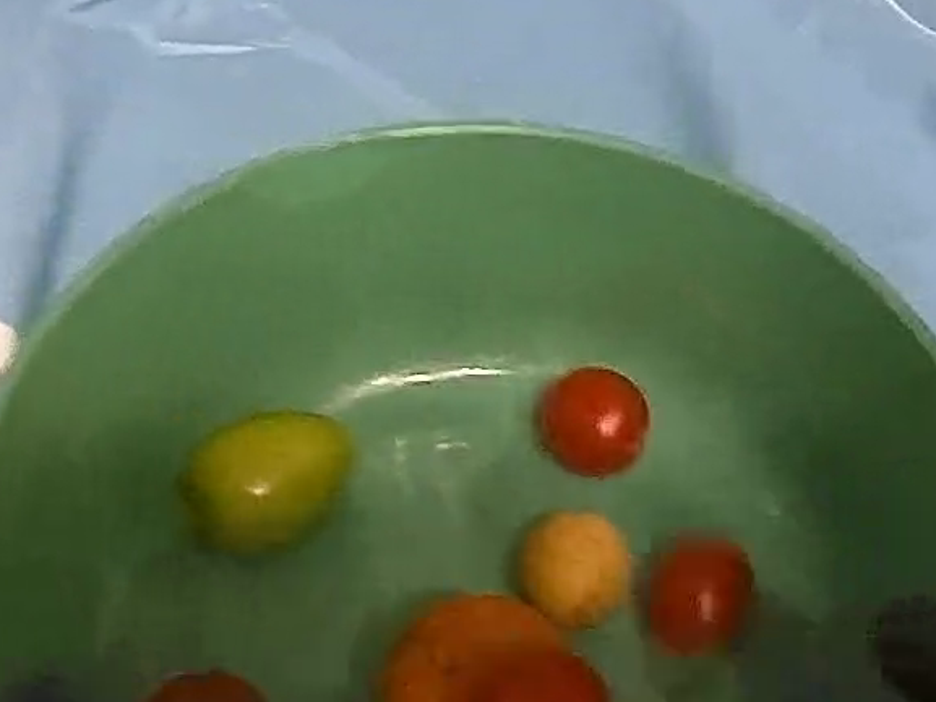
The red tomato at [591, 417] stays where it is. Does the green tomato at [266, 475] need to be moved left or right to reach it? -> right
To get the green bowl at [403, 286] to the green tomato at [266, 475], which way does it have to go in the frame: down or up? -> down
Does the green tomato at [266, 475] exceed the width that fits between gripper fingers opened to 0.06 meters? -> no
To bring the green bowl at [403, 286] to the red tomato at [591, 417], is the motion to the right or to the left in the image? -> right
